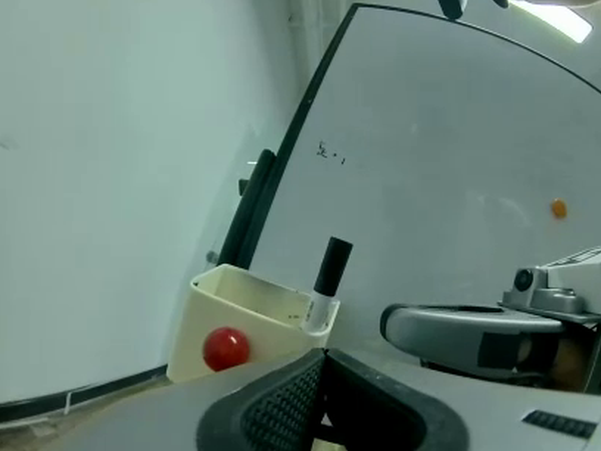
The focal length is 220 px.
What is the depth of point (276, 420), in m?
0.07
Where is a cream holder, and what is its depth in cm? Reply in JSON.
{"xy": [242, 311], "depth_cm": 15.3}
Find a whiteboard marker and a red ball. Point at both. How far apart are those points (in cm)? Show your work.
Whiteboard marker: pixel (330, 285), depth ≈ 16.0 cm
Red ball: pixel (227, 350), depth ≈ 13.1 cm
Gap across the image ≈ 7.8 cm
Depth gap = 16.0 − 13.1 = 2.9 cm
Total distance = √(gap across the image² + depth gap²) = √(7.8² + 2.9²) = 8.3 cm
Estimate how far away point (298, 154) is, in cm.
31.2
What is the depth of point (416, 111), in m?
0.32
